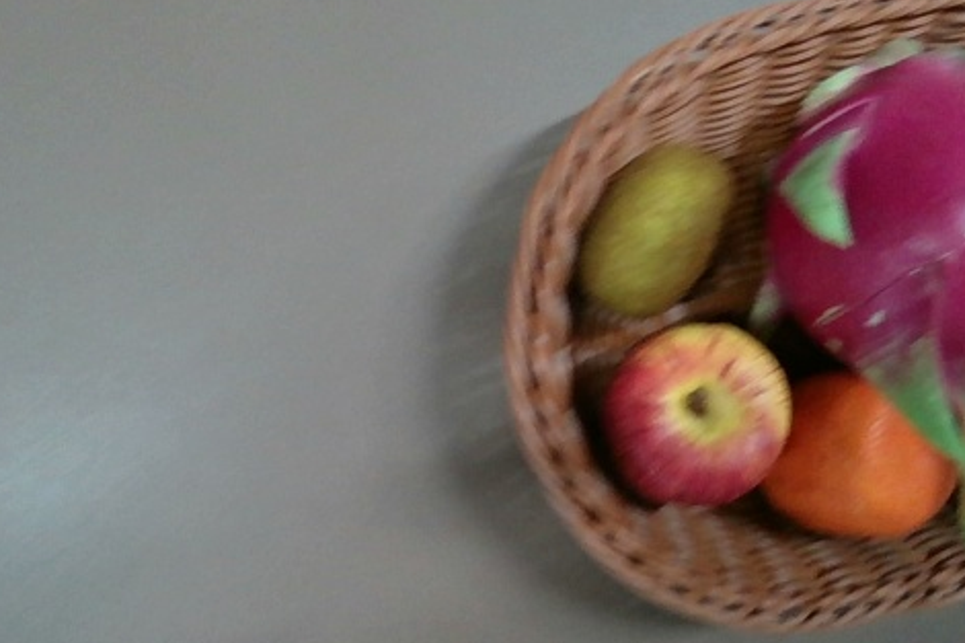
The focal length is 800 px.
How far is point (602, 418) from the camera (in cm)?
31.8
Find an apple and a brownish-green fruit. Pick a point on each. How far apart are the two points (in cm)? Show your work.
Apple: pixel (699, 397), depth ≈ 29.7 cm
Brownish-green fruit: pixel (658, 220), depth ≈ 29.1 cm
Offset in the image plane ≈ 6.7 cm
Depth offset = 29.7 − 29.1 = 0.6 cm
Distance = √(offset in the image plane² + depth offset²) = √(6.7² + 0.6²) = 6.7 cm
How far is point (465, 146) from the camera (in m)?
0.35
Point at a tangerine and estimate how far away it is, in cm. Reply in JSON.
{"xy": [857, 473], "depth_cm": 30.3}
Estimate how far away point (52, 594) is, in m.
0.35
